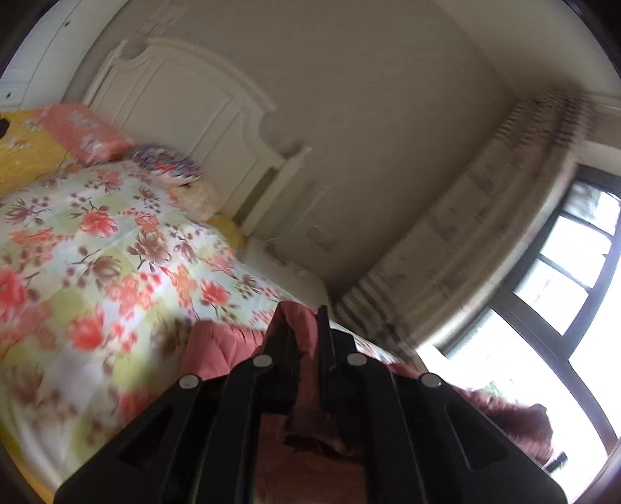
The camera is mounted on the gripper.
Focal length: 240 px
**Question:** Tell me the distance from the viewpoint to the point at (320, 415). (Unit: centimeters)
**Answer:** 7.1 centimeters

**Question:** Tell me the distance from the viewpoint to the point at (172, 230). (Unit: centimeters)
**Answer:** 43.2 centimeters

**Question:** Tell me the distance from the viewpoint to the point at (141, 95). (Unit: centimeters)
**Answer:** 88.0 centimeters

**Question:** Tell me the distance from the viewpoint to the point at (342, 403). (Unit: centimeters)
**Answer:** 6.8 centimeters

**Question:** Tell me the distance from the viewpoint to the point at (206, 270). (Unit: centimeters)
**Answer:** 48.8 centimeters

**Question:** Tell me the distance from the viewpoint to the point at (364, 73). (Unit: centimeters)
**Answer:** 102.4 centimeters

